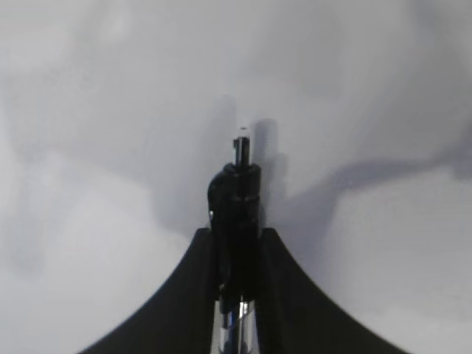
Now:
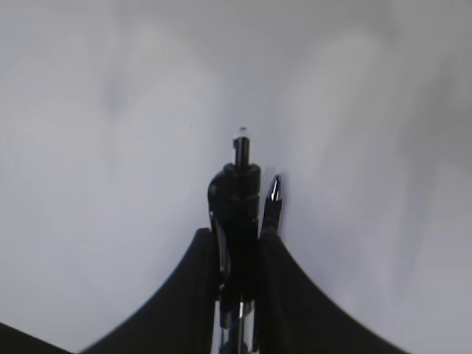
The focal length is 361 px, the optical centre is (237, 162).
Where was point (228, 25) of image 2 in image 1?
[341, 285]
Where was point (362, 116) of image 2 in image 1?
out of view
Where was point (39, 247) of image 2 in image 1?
out of view
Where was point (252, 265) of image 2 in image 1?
on the gripper
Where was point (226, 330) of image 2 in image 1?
moved
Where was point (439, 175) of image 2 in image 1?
out of view
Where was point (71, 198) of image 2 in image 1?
out of view
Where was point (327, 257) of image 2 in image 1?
out of view
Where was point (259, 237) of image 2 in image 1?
on the gripper
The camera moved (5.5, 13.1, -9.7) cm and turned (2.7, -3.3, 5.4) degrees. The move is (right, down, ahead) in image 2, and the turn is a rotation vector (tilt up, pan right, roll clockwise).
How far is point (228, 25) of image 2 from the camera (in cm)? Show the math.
Match in image 1: (341, 285)
Lens distortion: small
Without the rotation = (341, 285) rotated by (-2.7, 3.3, -5.4) degrees = (378, 295)
Disparity in y = 295 - 25 = 270 px
Pixels from centre = 295 - 162 = 133 px
Depth = (focal length × move down - pixels from centre × move ahead) / disparity = (361 × 13.1 - 133 × (-9.7)) / 270 = (4729.1 - (-1290.1)) / 270 = 6019.2 / 270 = 22.3 cm
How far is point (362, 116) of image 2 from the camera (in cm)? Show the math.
Match in image 1: out of view, so can't triangulate
Estimated depth ≈ 22.9 cm
